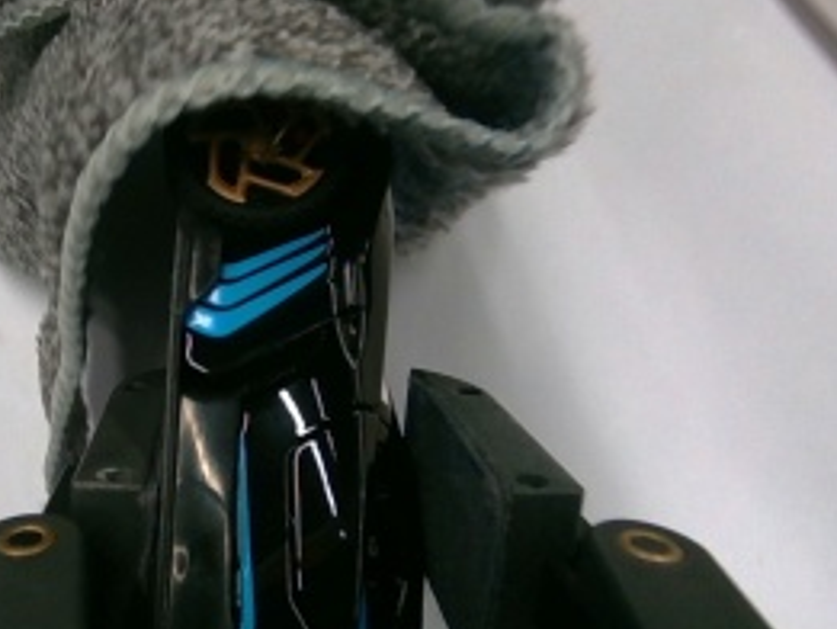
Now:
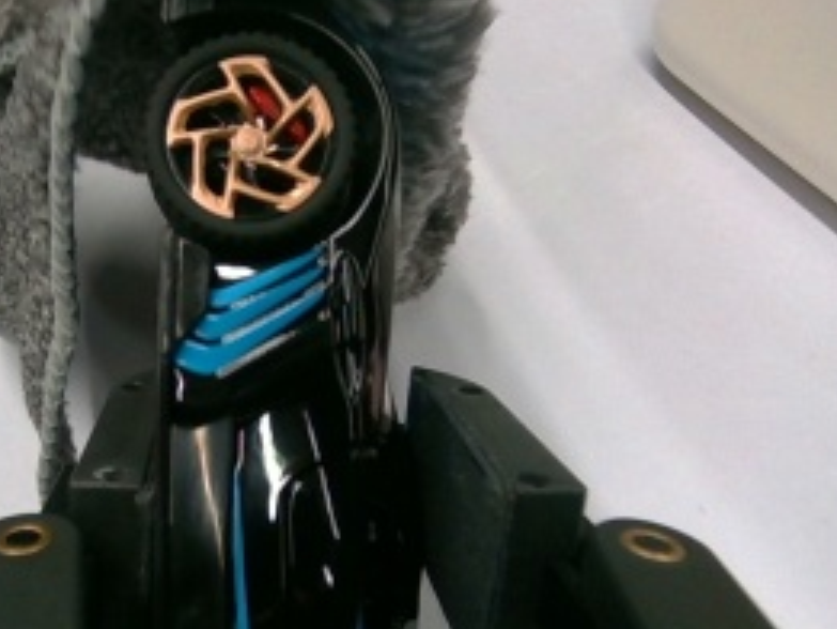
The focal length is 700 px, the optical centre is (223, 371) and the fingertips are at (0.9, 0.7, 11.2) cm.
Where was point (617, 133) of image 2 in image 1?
[715, 56]
